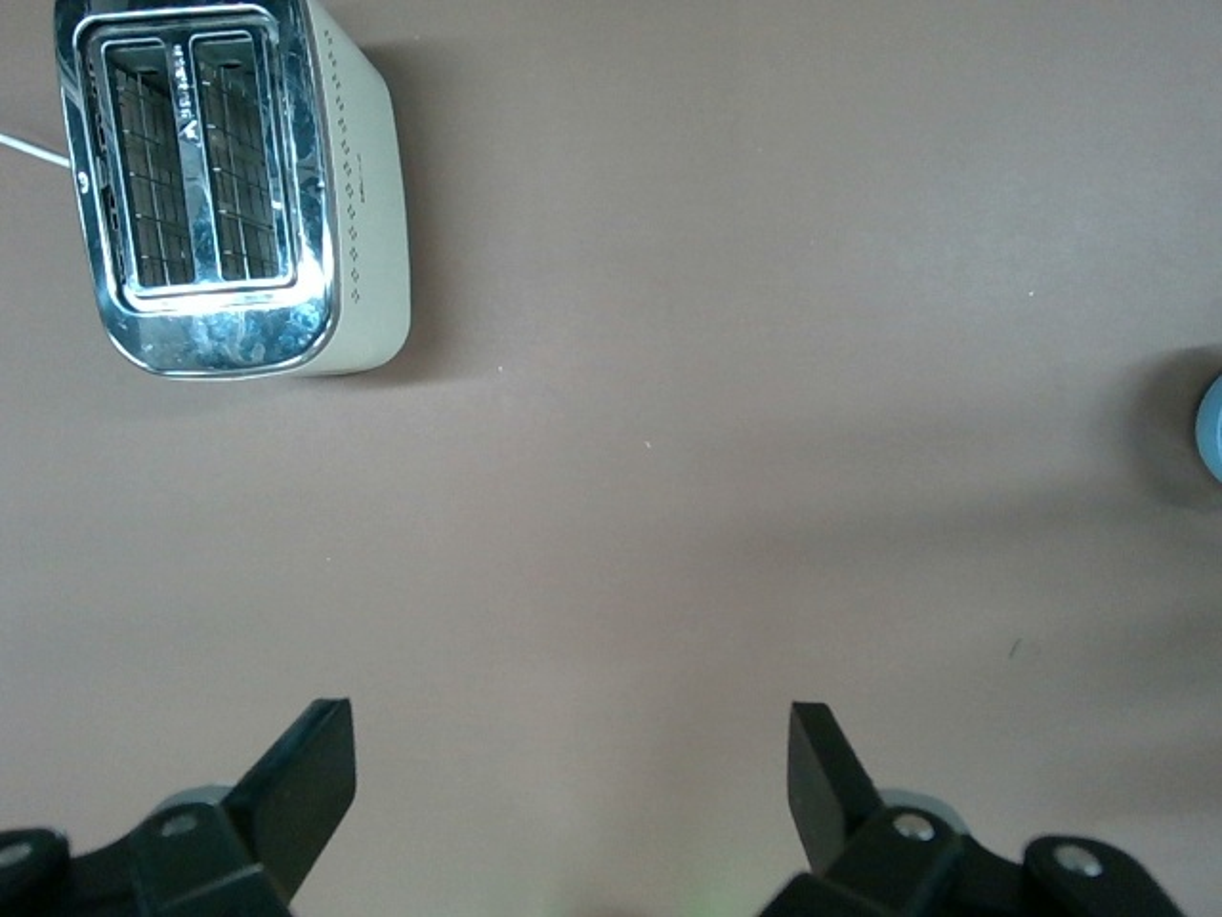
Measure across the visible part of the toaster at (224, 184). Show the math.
True span ≈ 21.1 cm
Edge pixels: (76, 194), (402, 174)
Apparent span = sqrt((402 - 76)^2 + (194 - 174)^2) = 327 px
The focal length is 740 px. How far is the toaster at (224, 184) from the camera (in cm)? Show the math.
Distance from the camera = focal length * true span / apparent span = 740 * 21.1 / 327 = 47.7 cm
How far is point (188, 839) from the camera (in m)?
0.102
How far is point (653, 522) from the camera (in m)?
0.637
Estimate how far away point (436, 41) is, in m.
0.585
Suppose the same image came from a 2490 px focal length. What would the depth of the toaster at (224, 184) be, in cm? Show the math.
Distance from the camera = focal length * true span / apparent span = 2490 * 21.1 / 327 = 160.7 cm
